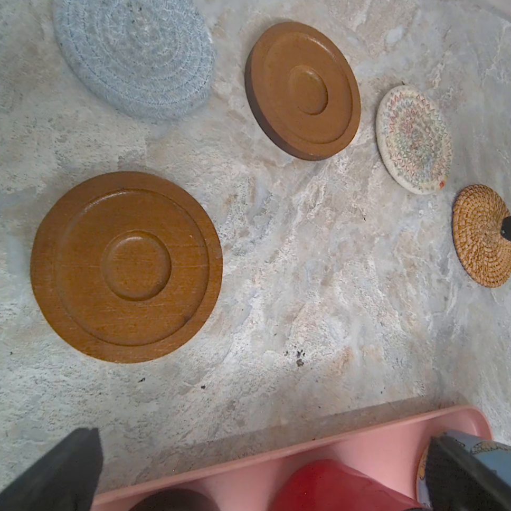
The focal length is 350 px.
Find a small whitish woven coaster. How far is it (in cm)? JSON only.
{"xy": [414, 140], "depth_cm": 35.7}
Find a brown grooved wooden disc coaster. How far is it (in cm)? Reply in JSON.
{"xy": [125, 250], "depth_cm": 21.9}
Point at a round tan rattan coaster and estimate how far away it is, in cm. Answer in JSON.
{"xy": [484, 250], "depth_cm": 38.5}
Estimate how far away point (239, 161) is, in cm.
27.1
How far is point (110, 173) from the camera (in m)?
0.218
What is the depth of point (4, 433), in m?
0.186
